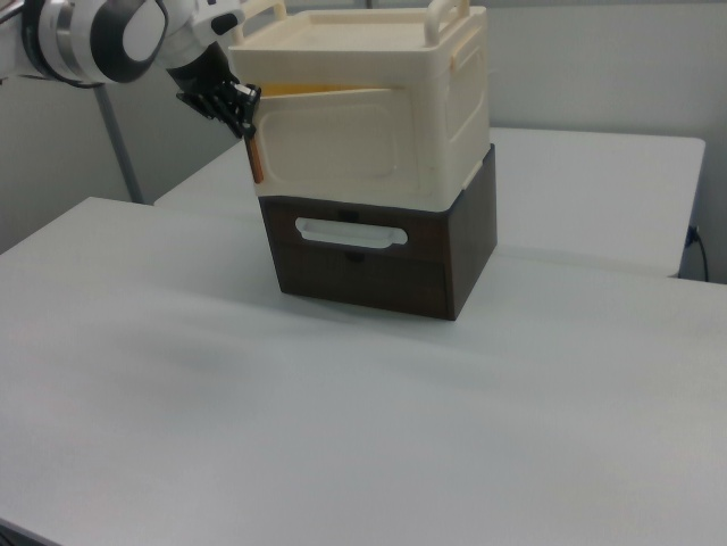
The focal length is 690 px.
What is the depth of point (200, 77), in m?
0.882
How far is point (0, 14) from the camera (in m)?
0.745
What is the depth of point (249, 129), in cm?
100.3
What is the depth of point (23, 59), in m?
0.758
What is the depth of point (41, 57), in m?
0.751
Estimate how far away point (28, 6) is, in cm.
74.6
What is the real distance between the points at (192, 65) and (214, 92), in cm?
7.0
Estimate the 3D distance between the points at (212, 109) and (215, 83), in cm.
7.2
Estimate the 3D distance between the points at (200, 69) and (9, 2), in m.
0.219
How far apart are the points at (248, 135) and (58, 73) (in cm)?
30.1
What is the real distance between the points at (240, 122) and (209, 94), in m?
0.059
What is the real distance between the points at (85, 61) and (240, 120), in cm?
27.7
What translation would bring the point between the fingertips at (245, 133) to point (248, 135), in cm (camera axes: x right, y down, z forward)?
0.6, 0.7, -1.7
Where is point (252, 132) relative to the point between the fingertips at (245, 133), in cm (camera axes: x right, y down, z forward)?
1.3, 0.2, -2.0
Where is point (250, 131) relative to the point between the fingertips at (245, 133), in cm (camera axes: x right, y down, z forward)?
1.1, 0.1, -2.3
